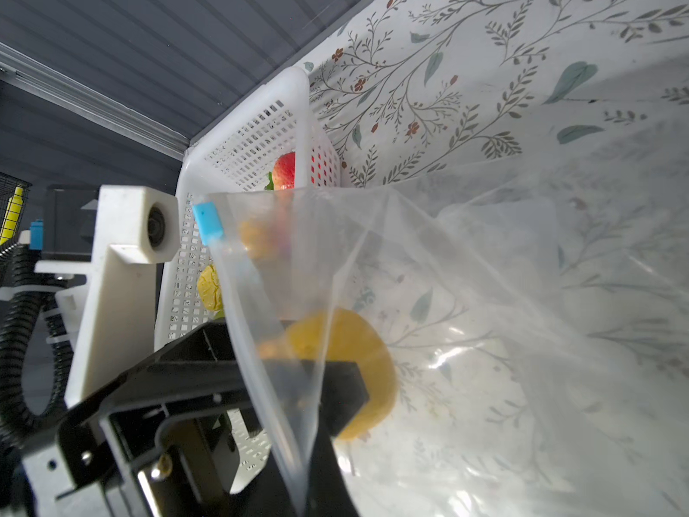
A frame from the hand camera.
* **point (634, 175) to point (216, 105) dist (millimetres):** 674
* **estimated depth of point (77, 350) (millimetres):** 100
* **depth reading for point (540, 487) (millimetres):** 203
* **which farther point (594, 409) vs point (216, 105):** point (216, 105)
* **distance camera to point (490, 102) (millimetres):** 263
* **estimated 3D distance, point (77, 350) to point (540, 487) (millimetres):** 265
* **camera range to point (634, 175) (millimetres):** 205
